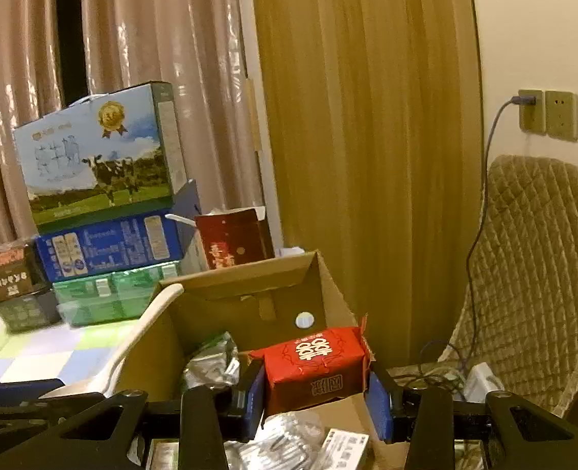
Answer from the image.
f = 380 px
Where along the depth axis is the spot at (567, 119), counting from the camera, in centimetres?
About 51.8 centimetres.
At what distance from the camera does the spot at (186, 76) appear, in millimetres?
About 1424 millimetres.
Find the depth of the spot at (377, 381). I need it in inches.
About 4.2 inches.
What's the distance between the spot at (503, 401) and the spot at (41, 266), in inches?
About 29.7 inches.
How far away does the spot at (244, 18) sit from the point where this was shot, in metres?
About 1.248 metres.
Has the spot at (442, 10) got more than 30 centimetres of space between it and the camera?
Yep.
